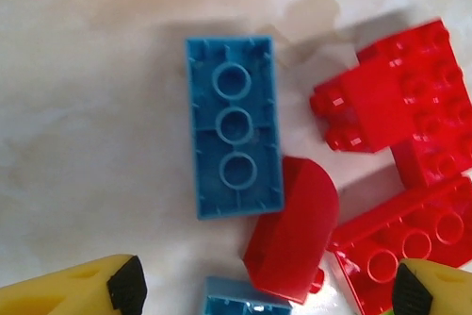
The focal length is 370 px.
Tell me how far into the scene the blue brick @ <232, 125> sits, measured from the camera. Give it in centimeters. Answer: roughly 13.5 centimeters
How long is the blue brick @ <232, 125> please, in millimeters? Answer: roughly 63 millimeters
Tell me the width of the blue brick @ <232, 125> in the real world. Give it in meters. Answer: roughly 0.030 meters
